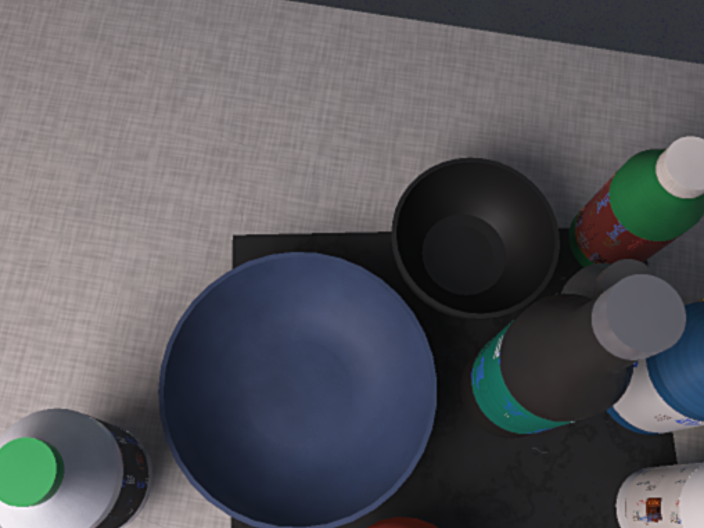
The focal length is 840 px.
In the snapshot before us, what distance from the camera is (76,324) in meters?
0.537

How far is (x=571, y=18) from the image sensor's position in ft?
4.605

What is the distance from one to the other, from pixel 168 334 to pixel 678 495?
1.021 feet

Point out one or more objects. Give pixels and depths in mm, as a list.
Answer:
- bowl [297,392]: 528 mm

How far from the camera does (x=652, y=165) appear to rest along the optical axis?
1.506 ft

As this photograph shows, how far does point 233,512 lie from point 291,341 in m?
0.113

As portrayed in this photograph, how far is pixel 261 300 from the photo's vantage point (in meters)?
0.530

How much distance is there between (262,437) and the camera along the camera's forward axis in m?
0.519

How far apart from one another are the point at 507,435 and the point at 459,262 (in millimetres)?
115

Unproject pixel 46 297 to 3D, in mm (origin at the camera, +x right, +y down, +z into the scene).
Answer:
(-199, 22, 541)

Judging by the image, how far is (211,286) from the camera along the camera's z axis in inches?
19.93

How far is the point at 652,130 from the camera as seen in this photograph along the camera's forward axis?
0.593 m

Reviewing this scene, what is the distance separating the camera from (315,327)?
0.539m

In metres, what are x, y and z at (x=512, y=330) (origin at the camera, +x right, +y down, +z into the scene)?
(0.078, 0.032, 0.411)
